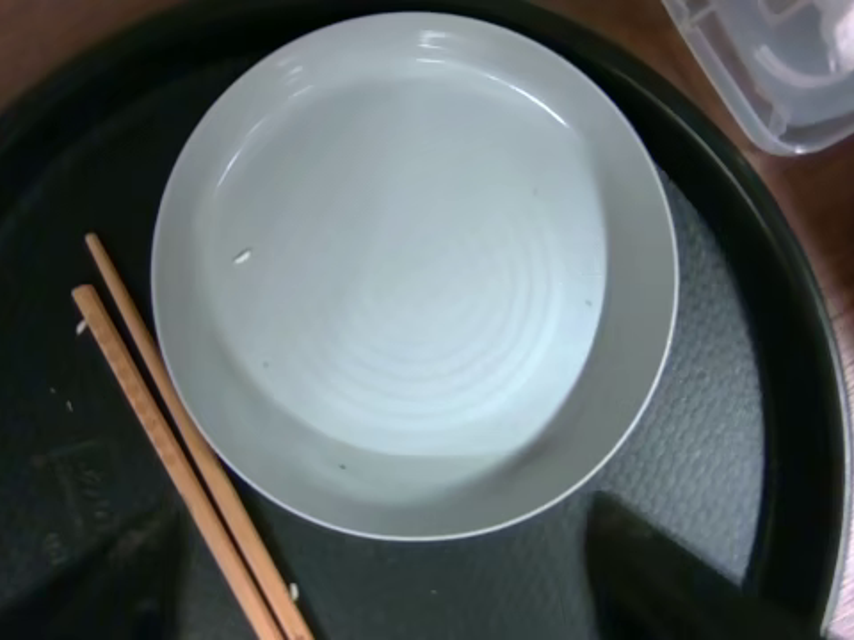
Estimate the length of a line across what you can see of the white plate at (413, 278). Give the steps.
Real size ≈ 19.8 cm
Edge pixels: (153, 275), (676, 275)
Apparent size = 676 − 153 = 523 px
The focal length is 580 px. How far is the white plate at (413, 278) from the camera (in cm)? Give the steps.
Distance from the camera = focal length × real size ÷ apparent size = 580 × 19.8 ÷ 523 = 22.0 cm
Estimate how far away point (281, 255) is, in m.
0.218
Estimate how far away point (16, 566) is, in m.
0.212
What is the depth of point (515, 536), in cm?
22.8
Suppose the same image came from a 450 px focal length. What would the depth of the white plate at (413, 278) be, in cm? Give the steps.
Distance from the camera = focal length × real size ÷ apparent size = 450 × 19.8 ÷ 523 = 17.0 cm
